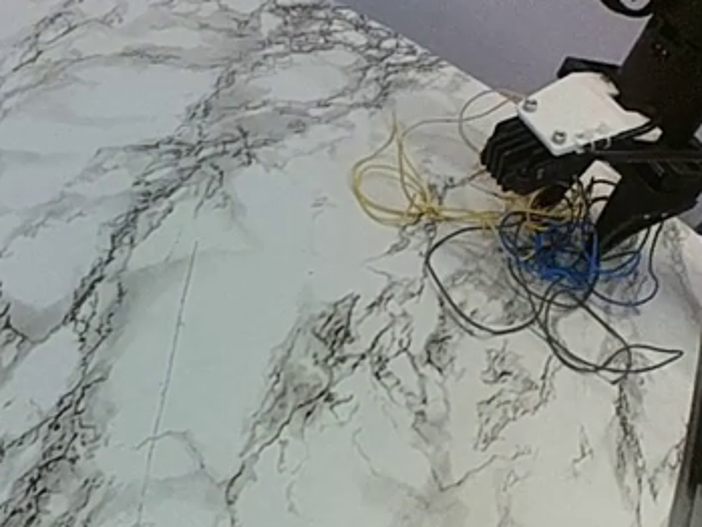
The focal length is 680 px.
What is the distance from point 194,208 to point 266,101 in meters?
0.121

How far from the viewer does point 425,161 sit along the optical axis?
1.501 feet

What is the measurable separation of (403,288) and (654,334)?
0.188 m

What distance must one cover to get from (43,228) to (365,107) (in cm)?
24.8

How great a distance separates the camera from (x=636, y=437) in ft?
1.177

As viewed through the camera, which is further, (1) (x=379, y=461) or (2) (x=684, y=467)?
(2) (x=684, y=467)

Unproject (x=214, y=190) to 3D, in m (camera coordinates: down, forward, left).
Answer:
(-0.041, 0.371, 0.075)

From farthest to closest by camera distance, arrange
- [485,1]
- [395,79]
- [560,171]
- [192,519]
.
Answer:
[485,1]
[395,79]
[560,171]
[192,519]

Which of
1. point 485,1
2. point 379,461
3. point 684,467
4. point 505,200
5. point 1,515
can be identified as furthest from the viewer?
point 485,1

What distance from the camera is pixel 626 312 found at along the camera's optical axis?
0.429 metres

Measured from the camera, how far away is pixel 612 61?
21.97 inches

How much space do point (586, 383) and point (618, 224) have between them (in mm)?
93

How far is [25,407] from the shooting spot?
0.252m

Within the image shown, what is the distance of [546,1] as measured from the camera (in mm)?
559

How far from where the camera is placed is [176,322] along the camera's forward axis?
0.305m

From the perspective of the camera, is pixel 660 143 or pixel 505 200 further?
pixel 505 200

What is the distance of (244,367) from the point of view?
30.2 cm

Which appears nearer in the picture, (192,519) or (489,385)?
(192,519)

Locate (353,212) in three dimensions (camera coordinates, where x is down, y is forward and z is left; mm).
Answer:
(-30, 396, -1)

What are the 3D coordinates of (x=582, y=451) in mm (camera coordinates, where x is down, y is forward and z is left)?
(96, 337, -124)

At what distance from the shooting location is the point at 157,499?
0.810ft

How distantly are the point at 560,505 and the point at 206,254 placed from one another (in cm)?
21.7

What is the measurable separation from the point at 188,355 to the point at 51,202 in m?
0.115
